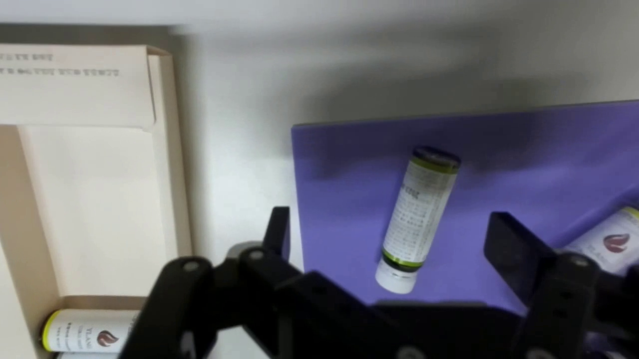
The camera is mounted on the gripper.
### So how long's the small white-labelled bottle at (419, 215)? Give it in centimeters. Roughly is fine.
about 8 cm

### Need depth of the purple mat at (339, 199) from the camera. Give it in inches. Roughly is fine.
about 8 in

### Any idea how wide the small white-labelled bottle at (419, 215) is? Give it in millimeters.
about 24 mm

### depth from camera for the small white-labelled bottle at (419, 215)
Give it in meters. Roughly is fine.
about 0.19 m

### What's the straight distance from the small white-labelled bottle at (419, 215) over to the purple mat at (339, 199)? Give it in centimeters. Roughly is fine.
about 4 cm

